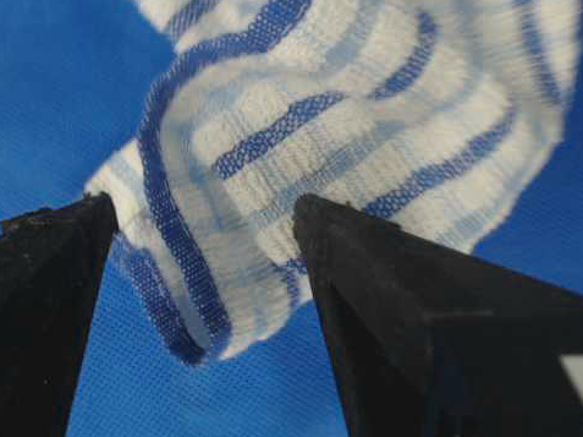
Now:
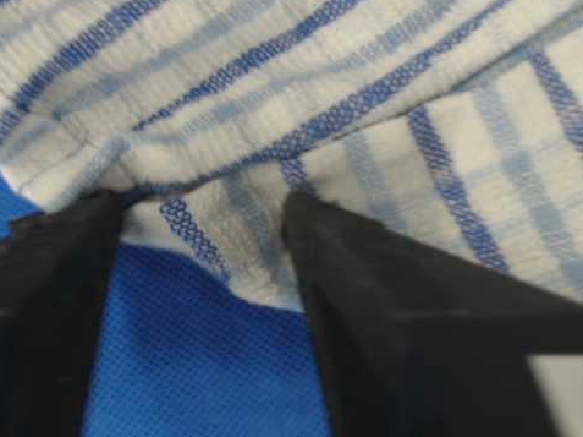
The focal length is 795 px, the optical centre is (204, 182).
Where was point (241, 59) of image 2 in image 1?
out of view
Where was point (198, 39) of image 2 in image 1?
out of view
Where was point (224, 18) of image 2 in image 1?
out of view
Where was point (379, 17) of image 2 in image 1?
out of view
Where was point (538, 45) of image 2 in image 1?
out of view
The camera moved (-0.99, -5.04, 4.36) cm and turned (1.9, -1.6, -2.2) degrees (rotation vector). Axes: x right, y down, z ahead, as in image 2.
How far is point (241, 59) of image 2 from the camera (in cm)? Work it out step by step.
Same point in image 1: out of view, so can't triangulate
Estimated depth: about 16.9 cm
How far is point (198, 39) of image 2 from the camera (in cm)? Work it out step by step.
Same point in image 1: out of view, so can't triangulate
Estimated depth: about 16.9 cm
